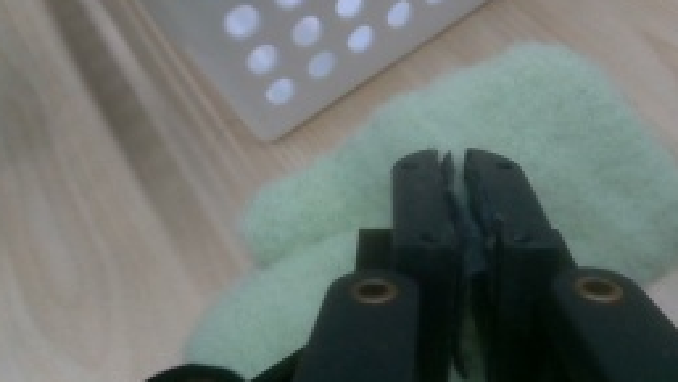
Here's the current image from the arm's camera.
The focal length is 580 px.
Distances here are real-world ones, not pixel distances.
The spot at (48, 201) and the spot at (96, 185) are 0.7 inches apart.
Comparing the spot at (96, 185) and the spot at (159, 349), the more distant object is the spot at (96, 185).
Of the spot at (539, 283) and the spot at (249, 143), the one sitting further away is the spot at (249, 143).
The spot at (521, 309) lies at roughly 2.8 inches from the camera.
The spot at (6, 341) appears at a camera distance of 7.4 inches.
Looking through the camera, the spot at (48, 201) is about 8.3 inches away.
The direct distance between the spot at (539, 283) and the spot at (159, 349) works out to 5.2 inches.
